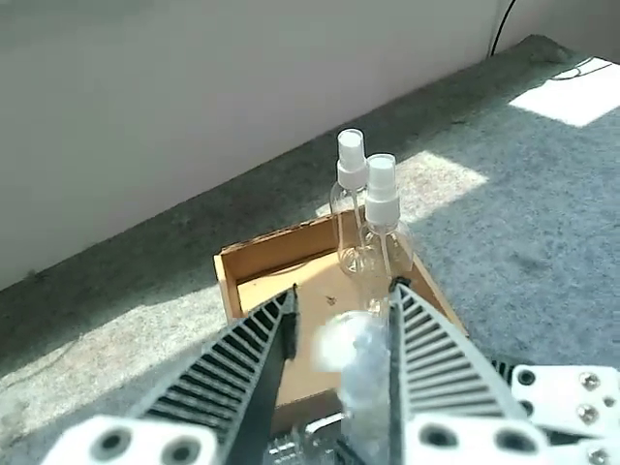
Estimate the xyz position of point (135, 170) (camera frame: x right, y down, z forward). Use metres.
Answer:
(-0.183, -0.064, 0.459)

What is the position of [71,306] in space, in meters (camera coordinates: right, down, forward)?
(-0.209, 0.066, 0.384)

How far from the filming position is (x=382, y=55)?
0.556 m

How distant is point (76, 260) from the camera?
421 mm

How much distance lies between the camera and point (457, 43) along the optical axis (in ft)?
1.925

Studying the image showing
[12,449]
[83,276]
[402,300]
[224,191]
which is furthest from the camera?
[224,191]

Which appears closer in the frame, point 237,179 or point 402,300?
point 402,300

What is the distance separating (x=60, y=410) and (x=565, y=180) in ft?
1.496

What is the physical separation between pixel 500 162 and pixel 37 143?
426 mm

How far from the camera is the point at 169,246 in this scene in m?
0.413

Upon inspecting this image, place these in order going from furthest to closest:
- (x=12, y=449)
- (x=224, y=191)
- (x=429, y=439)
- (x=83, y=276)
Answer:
(x=224, y=191) → (x=83, y=276) → (x=12, y=449) → (x=429, y=439)

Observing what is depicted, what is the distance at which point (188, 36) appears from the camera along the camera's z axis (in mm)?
411

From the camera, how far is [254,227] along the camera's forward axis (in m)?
0.413

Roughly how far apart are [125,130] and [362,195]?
275 millimetres

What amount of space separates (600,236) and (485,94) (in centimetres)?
21.4

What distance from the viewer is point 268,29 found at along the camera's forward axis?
1.492 ft

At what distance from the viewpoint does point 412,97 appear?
510 millimetres

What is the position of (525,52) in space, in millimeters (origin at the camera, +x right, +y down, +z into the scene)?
(263, -217, 534)

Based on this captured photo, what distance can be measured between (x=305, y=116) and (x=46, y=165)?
28.6 centimetres

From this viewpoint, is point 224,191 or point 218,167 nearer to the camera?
point 224,191

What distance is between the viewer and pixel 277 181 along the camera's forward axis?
450 millimetres

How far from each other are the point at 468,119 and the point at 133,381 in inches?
15.97

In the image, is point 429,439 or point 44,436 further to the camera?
point 44,436
